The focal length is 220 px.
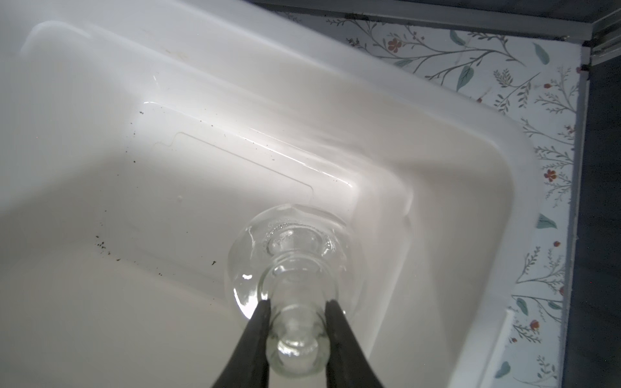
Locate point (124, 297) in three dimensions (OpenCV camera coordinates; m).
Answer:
(-0.206, 0.121, 0.256)

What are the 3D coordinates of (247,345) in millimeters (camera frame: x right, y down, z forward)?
(-16, 46, 68)

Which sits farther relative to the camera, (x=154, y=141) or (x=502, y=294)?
(x=154, y=141)

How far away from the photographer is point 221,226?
258mm

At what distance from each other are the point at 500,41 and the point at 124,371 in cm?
58.5

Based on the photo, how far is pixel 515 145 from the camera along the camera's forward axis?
102 mm

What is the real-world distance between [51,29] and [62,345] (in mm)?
314

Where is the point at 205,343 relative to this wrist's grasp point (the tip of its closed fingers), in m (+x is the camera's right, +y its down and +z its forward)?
(-0.110, 0.122, 0.164)

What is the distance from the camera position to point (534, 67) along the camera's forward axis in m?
0.266

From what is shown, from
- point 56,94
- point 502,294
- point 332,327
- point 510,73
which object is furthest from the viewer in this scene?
point 510,73

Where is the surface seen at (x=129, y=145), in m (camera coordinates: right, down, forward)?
(-0.193, -0.046, 0.249)

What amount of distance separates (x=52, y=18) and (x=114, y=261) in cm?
22.2

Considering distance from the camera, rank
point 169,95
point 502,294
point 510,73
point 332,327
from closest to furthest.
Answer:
point 332,327 → point 502,294 → point 169,95 → point 510,73

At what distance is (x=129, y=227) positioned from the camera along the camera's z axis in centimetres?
25.5

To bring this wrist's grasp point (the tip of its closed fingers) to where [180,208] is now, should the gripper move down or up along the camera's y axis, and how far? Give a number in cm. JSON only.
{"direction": "up", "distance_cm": 2.9}

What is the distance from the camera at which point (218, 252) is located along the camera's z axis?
0.846 ft

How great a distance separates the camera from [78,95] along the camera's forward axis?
0.592 feet

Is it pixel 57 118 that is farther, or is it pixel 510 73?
pixel 510 73

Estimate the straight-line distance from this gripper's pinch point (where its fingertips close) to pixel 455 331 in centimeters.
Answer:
9.4

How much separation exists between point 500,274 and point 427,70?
9.61 inches

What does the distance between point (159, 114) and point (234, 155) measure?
3.76 inches

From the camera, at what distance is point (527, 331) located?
0.877 feet

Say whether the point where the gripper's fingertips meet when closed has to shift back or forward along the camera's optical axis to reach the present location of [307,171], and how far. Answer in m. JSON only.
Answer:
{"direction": "forward", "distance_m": 0.165}

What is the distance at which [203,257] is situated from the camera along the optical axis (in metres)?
0.258

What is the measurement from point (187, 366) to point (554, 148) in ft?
1.670

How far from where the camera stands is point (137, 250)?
256 mm

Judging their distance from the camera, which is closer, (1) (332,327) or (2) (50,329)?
(1) (332,327)
